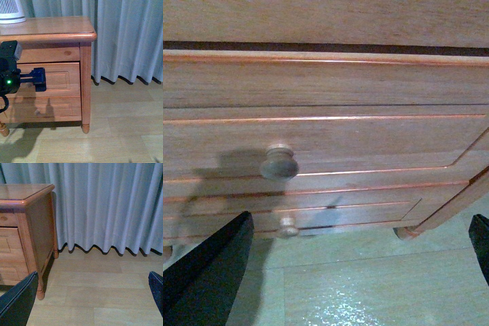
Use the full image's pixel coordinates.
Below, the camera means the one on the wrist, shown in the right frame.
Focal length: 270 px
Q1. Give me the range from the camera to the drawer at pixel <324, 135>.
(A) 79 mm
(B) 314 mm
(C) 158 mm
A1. C

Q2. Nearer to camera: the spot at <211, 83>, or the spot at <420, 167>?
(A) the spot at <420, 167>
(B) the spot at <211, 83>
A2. B

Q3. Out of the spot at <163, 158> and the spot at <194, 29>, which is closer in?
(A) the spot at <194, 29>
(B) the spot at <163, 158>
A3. A

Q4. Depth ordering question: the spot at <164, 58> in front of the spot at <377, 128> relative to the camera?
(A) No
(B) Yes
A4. B

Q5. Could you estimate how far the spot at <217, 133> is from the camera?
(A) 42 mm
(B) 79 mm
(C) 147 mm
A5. C

